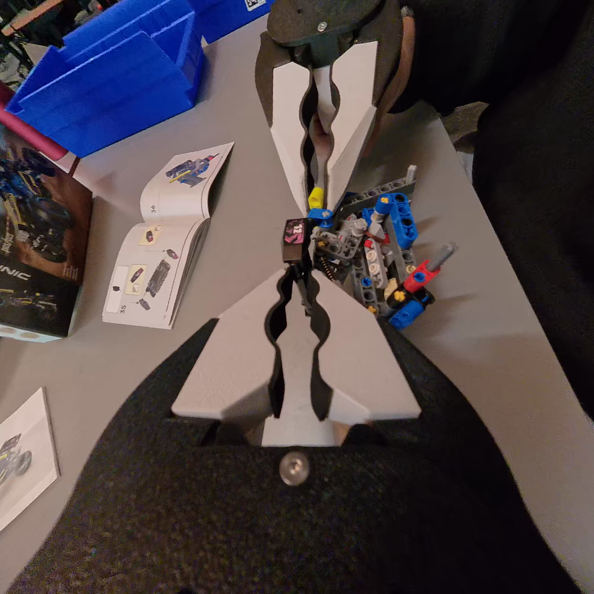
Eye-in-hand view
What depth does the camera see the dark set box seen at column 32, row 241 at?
286 mm.

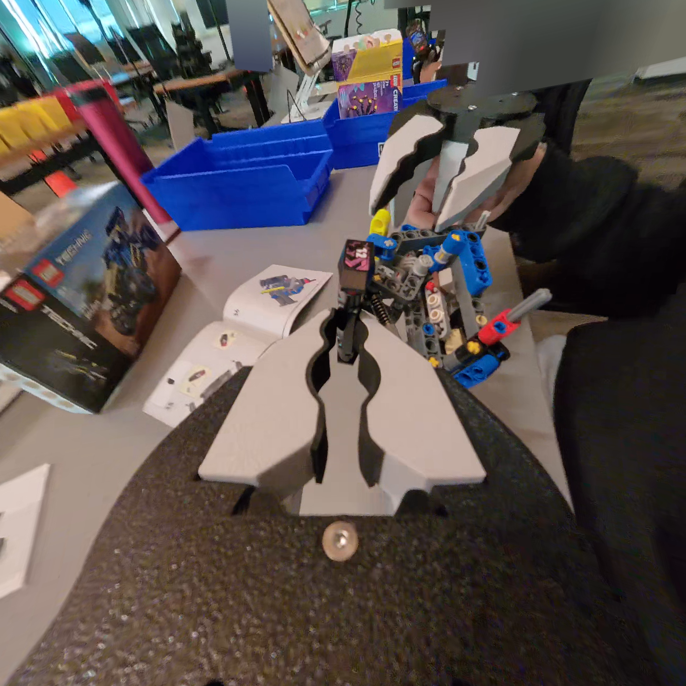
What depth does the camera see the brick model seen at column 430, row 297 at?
138 mm.

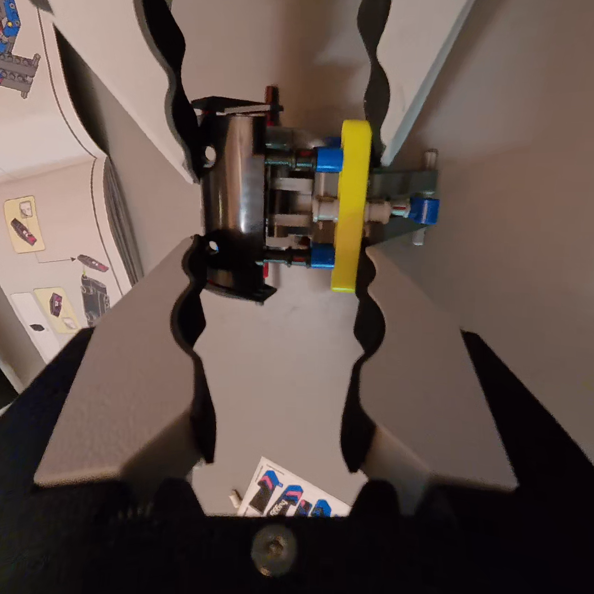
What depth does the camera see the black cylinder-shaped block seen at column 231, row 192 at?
123 mm.

